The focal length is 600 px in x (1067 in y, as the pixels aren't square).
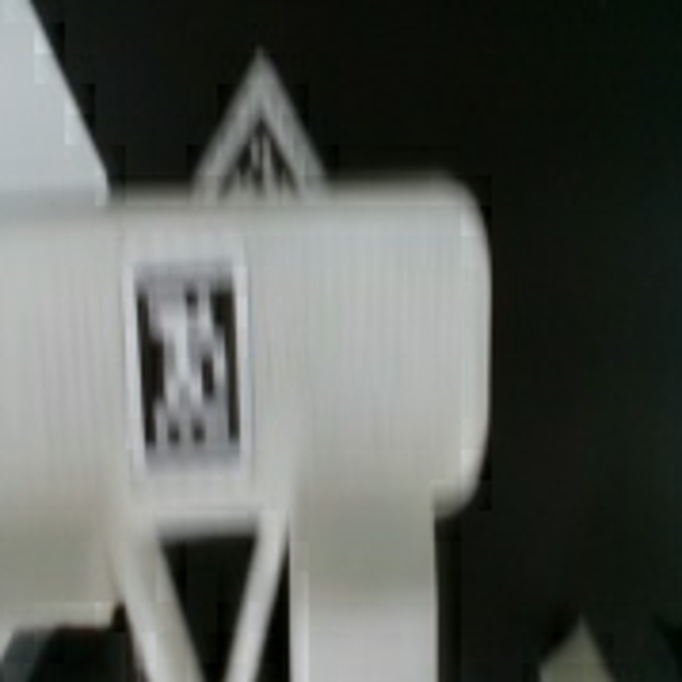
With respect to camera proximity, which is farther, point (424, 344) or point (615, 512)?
point (615, 512)

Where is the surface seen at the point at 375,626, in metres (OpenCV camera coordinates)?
(0.007, 0.032, 0.121)

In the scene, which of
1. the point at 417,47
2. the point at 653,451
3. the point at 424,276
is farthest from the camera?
the point at 653,451

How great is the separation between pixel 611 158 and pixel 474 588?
0.335 feet

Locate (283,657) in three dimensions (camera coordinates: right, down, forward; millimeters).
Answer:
(-22, 68, 230)

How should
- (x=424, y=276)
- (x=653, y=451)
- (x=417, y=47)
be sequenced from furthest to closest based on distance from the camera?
(x=653, y=451)
(x=417, y=47)
(x=424, y=276)

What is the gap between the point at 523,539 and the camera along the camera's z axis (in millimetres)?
230

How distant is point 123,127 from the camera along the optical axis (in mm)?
207

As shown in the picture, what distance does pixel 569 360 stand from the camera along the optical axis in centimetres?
22.2

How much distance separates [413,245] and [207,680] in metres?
0.152

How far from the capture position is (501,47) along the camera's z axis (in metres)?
0.208

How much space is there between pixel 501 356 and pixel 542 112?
0.051 metres

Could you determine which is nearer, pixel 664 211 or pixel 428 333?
pixel 428 333

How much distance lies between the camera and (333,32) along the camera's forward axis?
0.675 feet

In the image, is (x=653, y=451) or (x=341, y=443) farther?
(x=653, y=451)

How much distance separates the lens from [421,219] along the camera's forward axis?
12.1 cm

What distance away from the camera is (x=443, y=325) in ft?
0.407

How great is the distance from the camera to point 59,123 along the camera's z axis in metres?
0.206

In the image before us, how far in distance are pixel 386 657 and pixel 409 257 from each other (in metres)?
0.046

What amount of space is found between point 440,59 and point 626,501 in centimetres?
11.8

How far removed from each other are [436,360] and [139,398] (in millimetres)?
61

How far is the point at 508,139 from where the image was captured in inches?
8.35

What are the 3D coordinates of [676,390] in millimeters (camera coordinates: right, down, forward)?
(126, 10, 225)
